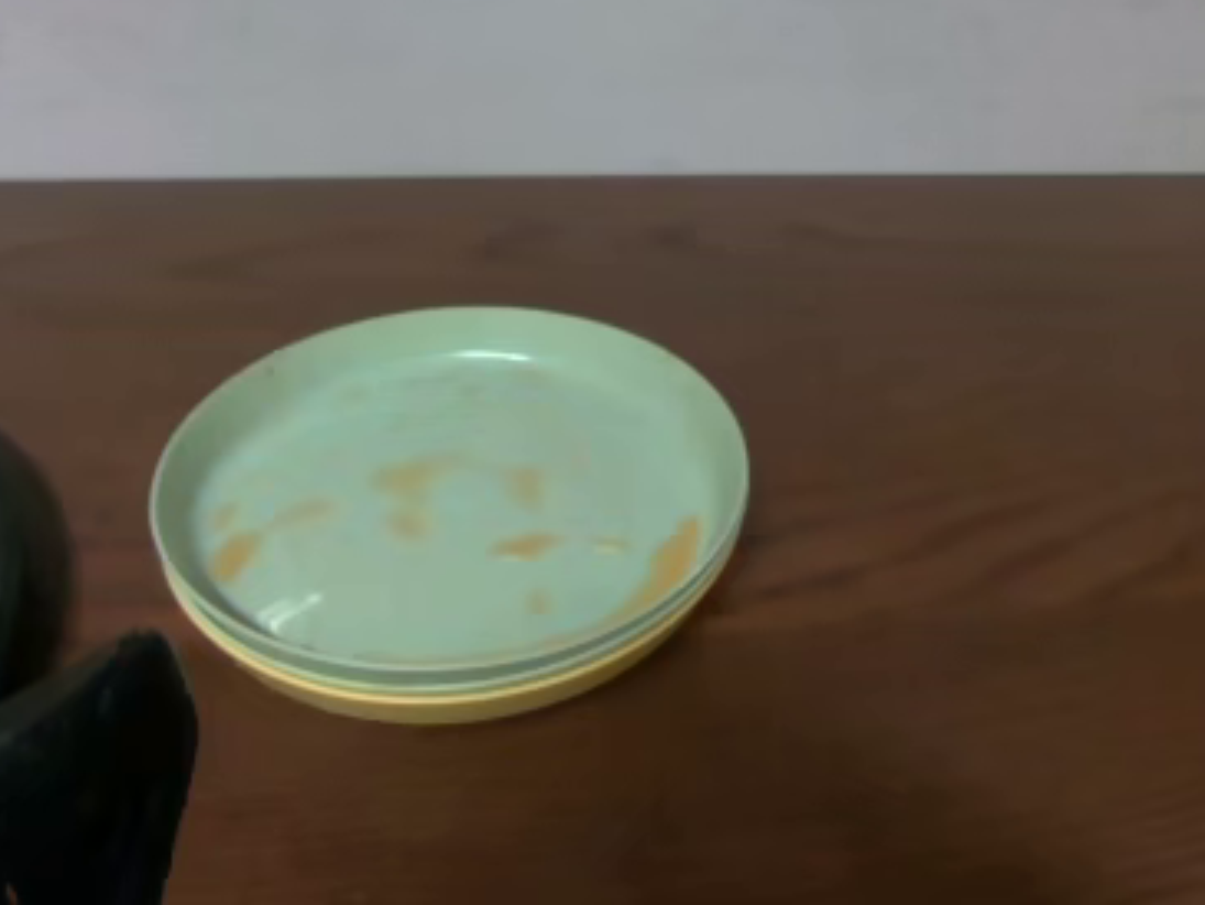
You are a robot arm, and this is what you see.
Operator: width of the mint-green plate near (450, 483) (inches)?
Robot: 7.0
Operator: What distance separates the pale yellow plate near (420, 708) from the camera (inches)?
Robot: 11.0
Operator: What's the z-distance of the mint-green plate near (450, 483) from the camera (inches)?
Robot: 14.1
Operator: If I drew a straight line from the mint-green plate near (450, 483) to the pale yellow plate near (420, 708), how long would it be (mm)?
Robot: 91
